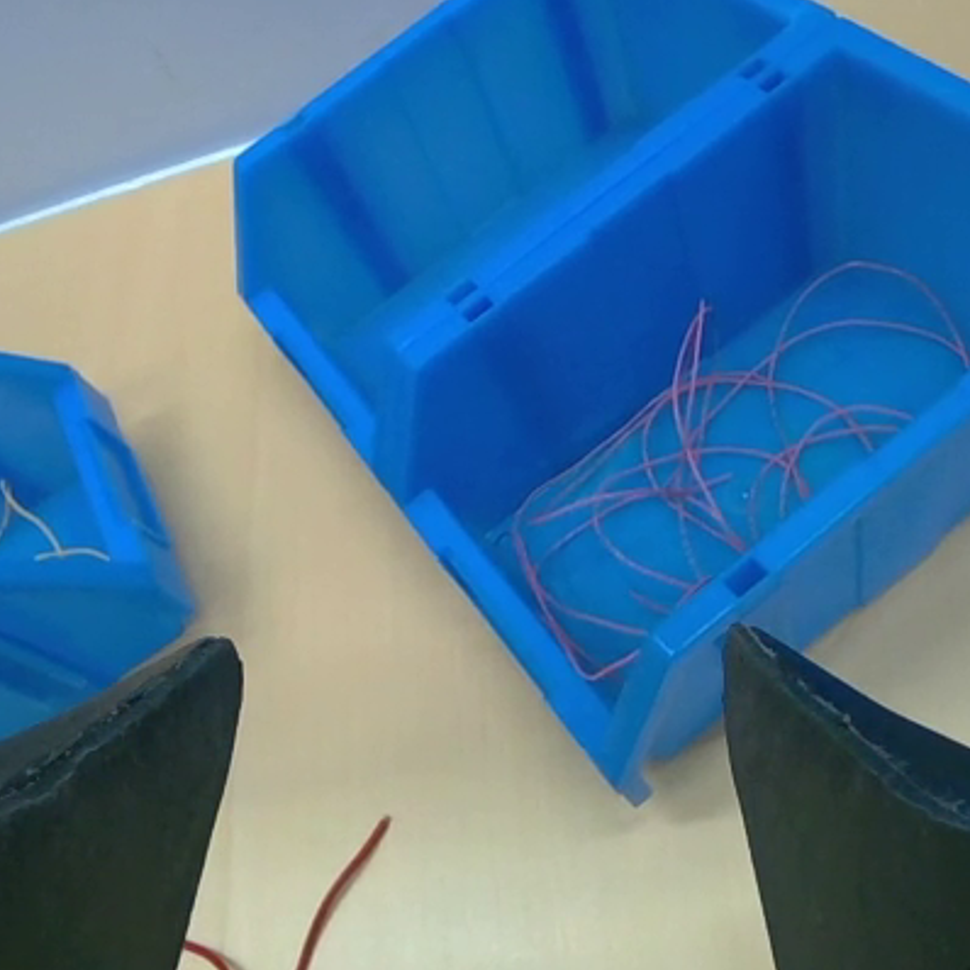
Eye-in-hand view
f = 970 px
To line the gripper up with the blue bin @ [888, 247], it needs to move 6.2 in right.
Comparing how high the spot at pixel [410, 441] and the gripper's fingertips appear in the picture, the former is higher.
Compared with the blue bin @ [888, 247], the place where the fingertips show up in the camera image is lower.
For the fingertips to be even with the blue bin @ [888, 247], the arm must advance 9.9 in.
